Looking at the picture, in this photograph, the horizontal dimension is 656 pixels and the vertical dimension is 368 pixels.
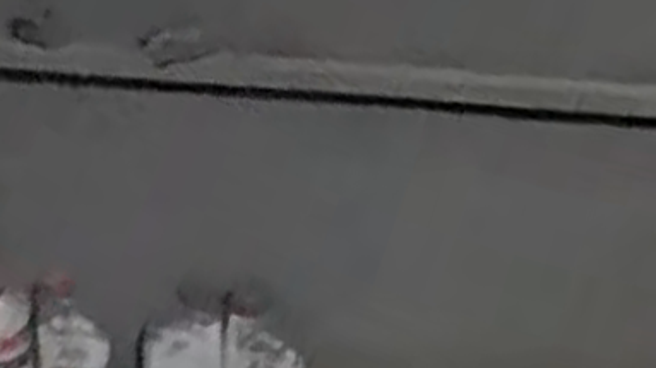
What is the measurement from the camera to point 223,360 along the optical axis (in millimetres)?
1518

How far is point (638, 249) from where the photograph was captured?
163.4 centimetres

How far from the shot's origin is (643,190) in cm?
155.4

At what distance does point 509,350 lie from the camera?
5.296 feet

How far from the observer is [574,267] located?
1.71 meters

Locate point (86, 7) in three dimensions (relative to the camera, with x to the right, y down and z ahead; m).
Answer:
(-0.296, -0.217, 1.583)

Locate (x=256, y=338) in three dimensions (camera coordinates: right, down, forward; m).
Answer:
(-0.082, 0.176, 1.491)

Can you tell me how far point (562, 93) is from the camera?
128.2 cm

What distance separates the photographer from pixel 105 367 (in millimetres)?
1521

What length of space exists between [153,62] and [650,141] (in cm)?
55.5

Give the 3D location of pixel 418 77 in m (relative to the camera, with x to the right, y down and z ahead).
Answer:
(0.090, -0.106, 1.305)

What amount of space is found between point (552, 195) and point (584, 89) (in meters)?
0.36

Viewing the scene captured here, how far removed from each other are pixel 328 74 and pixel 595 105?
276mm

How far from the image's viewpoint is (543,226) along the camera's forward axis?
1.69 m

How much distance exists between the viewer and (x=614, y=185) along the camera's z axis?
5.134ft

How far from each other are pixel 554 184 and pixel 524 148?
0.08 metres
